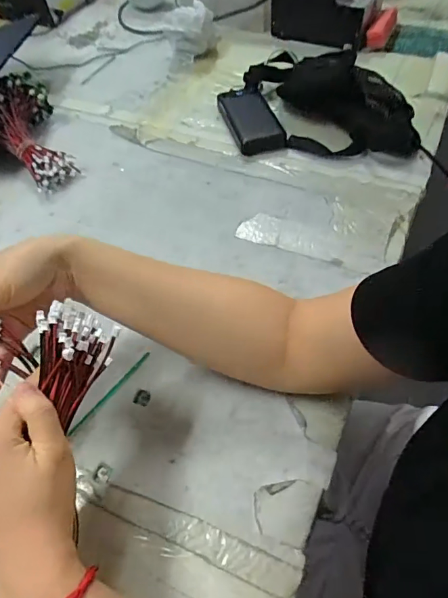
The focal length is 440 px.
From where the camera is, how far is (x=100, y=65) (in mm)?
896

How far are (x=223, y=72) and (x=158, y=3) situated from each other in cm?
37.8

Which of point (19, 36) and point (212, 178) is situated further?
point (19, 36)

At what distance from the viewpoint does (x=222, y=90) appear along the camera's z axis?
0.812 m

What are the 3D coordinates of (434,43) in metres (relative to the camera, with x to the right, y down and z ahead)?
(0.443, -0.536, 0.934)

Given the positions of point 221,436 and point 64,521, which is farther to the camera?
point 221,436

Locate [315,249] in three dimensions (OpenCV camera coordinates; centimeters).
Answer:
(11.7, -6.3, 56.6)

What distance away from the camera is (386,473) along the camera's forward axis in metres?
0.608

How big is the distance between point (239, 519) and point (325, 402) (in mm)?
138

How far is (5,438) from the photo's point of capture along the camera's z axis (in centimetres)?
28.2

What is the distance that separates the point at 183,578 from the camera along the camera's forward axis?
0.360 metres

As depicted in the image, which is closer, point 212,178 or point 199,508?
point 199,508

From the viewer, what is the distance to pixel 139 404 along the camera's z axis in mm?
456

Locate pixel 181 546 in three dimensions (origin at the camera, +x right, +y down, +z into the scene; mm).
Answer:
(-36, 212, 374)

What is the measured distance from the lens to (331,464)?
41.1 cm

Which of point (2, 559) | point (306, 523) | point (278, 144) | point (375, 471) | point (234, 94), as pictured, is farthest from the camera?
point (234, 94)

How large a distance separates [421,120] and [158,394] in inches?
24.86

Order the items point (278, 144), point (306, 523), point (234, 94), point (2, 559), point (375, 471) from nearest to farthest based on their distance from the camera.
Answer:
1. point (2, 559)
2. point (306, 523)
3. point (375, 471)
4. point (278, 144)
5. point (234, 94)

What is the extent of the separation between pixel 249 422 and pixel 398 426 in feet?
1.006

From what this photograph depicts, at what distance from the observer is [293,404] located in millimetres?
441

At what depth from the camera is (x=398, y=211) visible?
0.601 meters

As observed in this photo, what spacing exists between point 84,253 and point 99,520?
9.35 inches

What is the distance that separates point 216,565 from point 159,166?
1.753 feet
